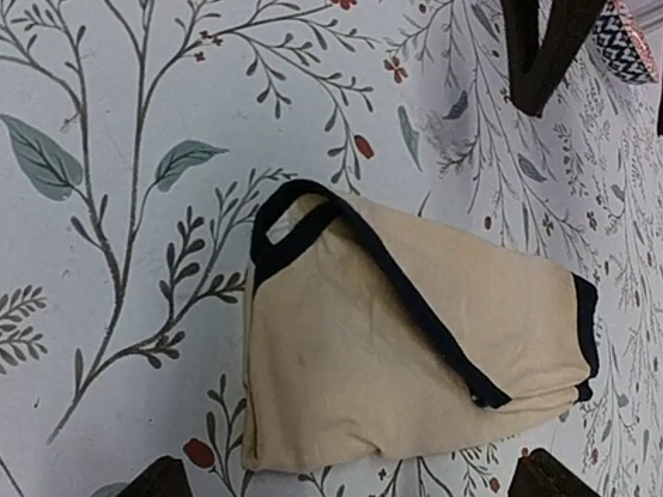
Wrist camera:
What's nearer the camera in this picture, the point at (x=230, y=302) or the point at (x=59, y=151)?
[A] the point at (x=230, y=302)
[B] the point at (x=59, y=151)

[B] the point at (x=59, y=151)

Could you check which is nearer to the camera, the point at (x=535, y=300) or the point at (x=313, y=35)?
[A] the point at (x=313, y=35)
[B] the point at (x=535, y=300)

[A] the point at (x=313, y=35)

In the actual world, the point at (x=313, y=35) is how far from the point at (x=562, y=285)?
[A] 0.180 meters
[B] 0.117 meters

[A] 0.180 meters

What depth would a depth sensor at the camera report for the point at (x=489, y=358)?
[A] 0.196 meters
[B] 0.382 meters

[A] 0.196 meters

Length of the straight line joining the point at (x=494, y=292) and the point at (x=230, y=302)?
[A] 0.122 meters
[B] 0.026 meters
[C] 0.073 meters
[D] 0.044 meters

[A] 0.122 meters

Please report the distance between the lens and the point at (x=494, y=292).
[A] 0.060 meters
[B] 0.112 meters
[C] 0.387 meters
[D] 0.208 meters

[D] 0.208 meters

